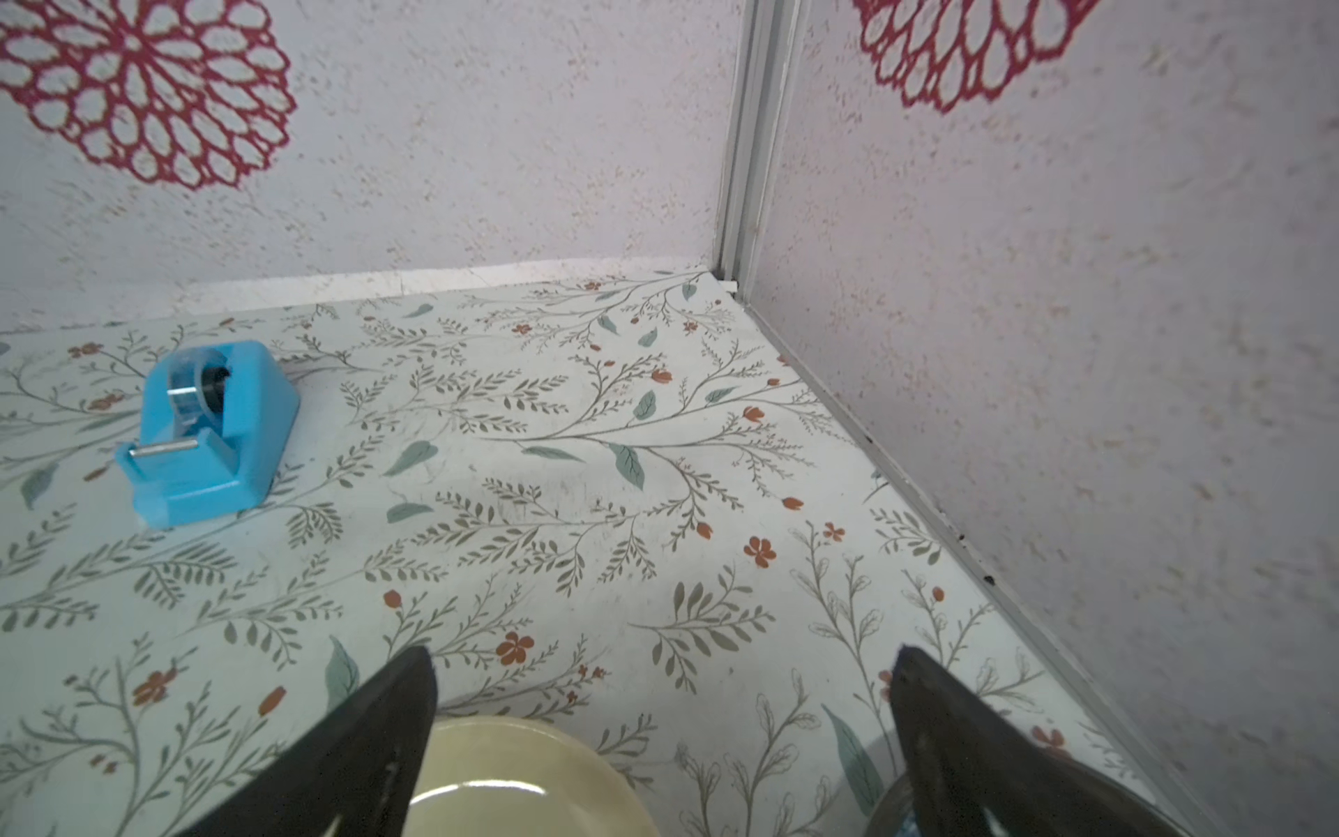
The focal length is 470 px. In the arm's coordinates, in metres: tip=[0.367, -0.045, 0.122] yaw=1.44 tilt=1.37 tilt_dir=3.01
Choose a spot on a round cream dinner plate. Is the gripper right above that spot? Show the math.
Round cream dinner plate: pixel (509, 777)
Spot straight below the gripper: (654, 836)
Error right in the picture ~ -0.054 m
Error up in the picture ~ 0.014 m
Picture right, in the arm's axes = (cos(yaw), sin(yaw)) = (cos(1.44), sin(1.44)) = (0.130, 0.991)
Picture up, in the arm's axes = (-sin(yaw), cos(yaw)) = (-0.991, 0.130)
Move = error right * picture right + error up * picture up = -0.054 * (0.130, 0.991) + 0.014 * (-0.991, 0.130) = (-0.021, -0.052) m
Target = tip + move = (0.367, -0.045) + (-0.021, -0.052) = (0.346, -0.097) m
Distance to move = sqrt((-0.021)**2 + (-0.052)**2) = 0.056 m
Lined up (within 0.02 m)? 0.056 >= 0.02, so no
